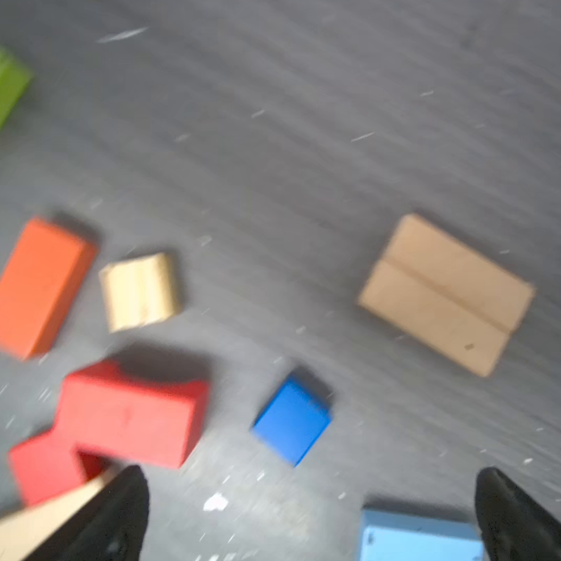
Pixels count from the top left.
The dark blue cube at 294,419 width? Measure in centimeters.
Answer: 2.8 cm
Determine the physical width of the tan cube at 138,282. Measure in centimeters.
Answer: 3.4 cm
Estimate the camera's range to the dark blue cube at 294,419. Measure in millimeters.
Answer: 172 mm
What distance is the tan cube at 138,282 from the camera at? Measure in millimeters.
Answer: 174 mm
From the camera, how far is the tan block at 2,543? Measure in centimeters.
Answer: 17.1 cm
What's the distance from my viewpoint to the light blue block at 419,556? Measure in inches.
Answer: 6.8 in
